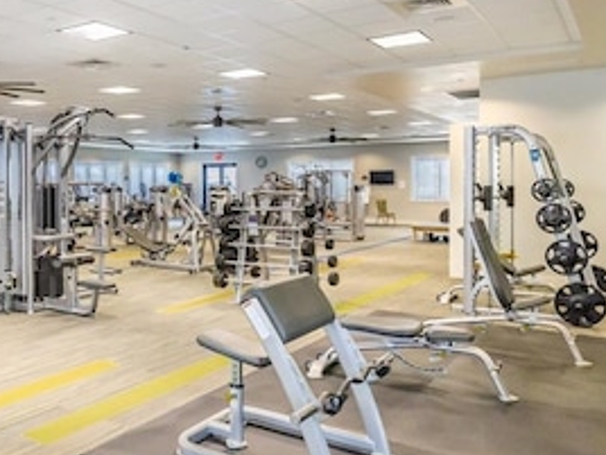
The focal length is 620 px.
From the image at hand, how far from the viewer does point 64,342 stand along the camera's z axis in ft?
15.8

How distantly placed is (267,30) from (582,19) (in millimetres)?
2763

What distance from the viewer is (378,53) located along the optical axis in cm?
753

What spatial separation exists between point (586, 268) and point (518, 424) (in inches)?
109

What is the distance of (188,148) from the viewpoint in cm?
2163

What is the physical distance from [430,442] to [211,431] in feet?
3.68

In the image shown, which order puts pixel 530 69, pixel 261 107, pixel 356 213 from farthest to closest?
pixel 356 213
pixel 261 107
pixel 530 69

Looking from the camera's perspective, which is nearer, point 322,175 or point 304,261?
point 304,261

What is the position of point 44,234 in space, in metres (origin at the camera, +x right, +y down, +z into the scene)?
(-2.67, 0.07, 5.92)

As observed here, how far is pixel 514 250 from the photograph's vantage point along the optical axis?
339 inches

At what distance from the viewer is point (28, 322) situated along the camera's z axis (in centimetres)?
546

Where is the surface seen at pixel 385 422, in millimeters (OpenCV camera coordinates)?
(406, 1067, 3648)

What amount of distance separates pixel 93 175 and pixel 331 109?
11.6 meters

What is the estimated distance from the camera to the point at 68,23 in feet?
18.0

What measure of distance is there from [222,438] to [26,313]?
3.59 m

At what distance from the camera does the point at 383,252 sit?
12.7 m

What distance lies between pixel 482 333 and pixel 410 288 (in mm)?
2418

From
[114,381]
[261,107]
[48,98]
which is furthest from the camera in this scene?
[261,107]

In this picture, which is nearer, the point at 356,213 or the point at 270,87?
the point at 270,87

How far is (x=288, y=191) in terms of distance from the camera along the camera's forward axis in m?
7.74

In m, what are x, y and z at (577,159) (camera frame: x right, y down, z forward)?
(3.23, -0.87, 8.49)

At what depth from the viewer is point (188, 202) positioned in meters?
9.88

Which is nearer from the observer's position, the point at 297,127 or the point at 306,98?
the point at 306,98
